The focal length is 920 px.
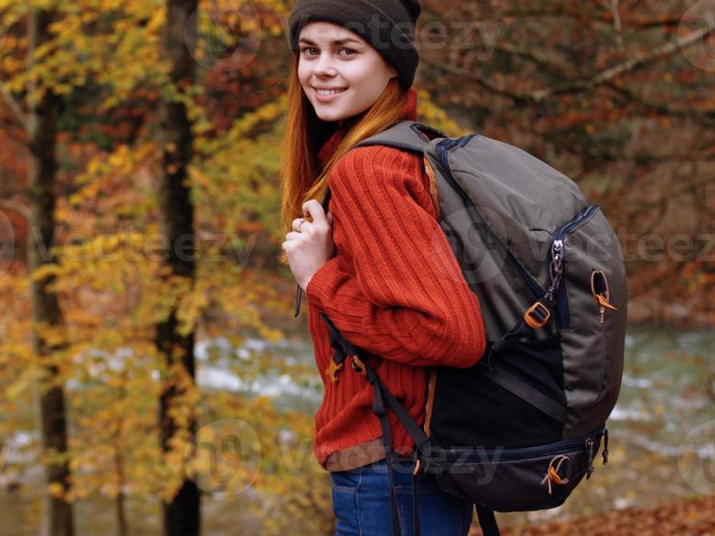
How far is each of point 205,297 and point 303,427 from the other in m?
1.77

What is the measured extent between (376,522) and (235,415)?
7250 mm

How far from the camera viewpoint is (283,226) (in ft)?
7.77

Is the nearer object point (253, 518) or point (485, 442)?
point (485, 442)

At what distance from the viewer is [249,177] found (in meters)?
9.10

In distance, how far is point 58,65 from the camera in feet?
31.5

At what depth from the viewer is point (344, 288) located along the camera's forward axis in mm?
1931

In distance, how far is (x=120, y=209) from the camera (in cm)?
935

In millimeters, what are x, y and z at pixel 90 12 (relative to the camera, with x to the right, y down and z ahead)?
(-2912, -2784, 9798)

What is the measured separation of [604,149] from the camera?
425 inches

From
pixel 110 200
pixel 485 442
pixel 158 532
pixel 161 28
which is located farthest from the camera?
pixel 158 532

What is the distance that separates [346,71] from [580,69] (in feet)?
28.4

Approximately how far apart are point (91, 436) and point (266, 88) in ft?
17.4

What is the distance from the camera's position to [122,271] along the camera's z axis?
344 inches

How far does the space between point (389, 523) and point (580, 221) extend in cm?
75

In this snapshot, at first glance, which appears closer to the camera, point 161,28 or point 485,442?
point 485,442

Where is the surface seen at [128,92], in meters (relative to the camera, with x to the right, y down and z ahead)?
(-2.59, -1.99, 10.19)

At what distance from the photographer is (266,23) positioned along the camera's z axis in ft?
29.0

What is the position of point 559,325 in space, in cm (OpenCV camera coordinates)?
(40, 11, 184)

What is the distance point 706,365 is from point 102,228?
9984mm

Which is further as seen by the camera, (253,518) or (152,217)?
(253,518)

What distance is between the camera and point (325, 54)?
6.82 ft

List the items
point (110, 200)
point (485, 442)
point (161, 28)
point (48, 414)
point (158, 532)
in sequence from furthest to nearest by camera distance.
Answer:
point (158, 532) → point (110, 200) → point (48, 414) → point (161, 28) → point (485, 442)
